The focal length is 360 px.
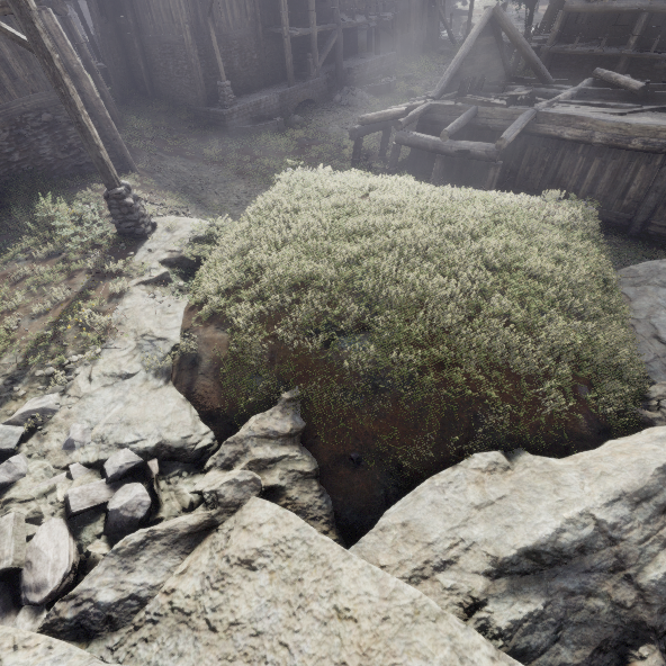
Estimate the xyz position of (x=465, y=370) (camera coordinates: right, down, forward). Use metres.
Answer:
(2.08, 0.59, 5.77)

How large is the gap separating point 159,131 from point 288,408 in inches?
776

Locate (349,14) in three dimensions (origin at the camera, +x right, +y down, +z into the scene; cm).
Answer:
(117, -2331, 2573)

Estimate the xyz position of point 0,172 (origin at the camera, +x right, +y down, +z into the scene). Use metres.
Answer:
(-10.86, -5.24, 11.30)

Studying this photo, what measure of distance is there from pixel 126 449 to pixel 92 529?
1.02m

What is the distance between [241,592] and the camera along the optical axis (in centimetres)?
412

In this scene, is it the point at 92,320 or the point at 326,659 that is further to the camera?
the point at 92,320

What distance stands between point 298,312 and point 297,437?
2153 mm

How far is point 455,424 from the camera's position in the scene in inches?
218

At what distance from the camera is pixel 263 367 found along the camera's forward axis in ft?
20.0

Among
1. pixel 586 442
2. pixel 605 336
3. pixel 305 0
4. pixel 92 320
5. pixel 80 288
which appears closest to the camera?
pixel 586 442

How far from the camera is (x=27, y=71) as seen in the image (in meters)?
10.7

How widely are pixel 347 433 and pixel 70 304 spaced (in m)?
6.15

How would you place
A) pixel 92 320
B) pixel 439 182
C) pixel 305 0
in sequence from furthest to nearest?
1. pixel 305 0
2. pixel 439 182
3. pixel 92 320

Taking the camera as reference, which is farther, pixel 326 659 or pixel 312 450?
pixel 312 450

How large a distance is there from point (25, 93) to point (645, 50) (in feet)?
110

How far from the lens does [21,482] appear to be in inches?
190

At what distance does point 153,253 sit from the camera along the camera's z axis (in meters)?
8.87

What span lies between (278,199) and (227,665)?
27.4ft

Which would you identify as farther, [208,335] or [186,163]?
[186,163]

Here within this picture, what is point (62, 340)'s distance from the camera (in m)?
6.66

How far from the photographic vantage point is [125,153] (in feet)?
44.2

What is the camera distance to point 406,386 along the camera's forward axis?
5669 millimetres
